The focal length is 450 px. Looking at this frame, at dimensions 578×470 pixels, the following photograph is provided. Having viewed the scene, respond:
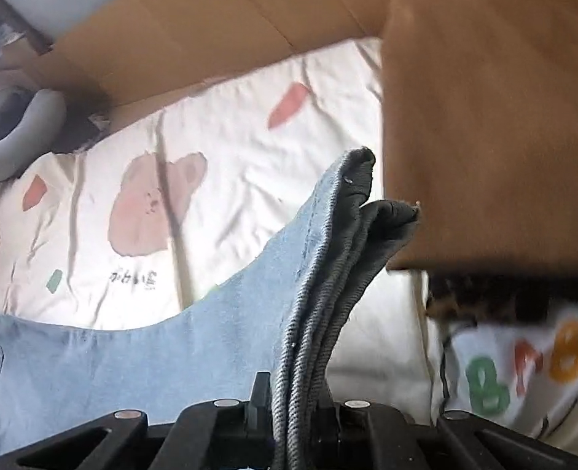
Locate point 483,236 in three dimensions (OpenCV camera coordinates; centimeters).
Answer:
(11.5, 0.0, 25.5)

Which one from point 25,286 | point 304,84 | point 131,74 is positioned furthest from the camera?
point 131,74

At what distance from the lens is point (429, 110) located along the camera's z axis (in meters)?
0.29

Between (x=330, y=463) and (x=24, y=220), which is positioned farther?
(x=24, y=220)

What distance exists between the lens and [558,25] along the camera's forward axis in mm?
260

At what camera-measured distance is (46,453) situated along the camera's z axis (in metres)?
0.07

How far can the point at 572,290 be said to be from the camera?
246 millimetres

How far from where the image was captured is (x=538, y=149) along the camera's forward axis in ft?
0.80

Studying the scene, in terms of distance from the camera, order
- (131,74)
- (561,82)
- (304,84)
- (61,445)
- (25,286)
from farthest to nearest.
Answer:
1. (131,74)
2. (25,286)
3. (304,84)
4. (561,82)
5. (61,445)

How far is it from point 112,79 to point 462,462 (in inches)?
37.79

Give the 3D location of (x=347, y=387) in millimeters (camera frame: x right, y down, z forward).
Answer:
(43, 111, 320)

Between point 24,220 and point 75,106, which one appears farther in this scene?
point 75,106

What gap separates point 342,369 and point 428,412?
0.08 m

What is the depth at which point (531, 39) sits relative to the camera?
26.3 cm

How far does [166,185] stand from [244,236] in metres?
0.20

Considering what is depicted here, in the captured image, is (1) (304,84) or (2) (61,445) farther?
(1) (304,84)

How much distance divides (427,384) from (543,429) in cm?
8.8

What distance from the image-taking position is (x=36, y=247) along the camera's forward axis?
0.74 metres

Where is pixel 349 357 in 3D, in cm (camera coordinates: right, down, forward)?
(4.6, 9.2, 33.6)

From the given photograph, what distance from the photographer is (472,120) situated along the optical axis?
10.60 inches

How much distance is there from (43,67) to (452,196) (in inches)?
36.77

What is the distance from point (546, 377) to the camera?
252 millimetres

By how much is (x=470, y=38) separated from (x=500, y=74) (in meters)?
0.04
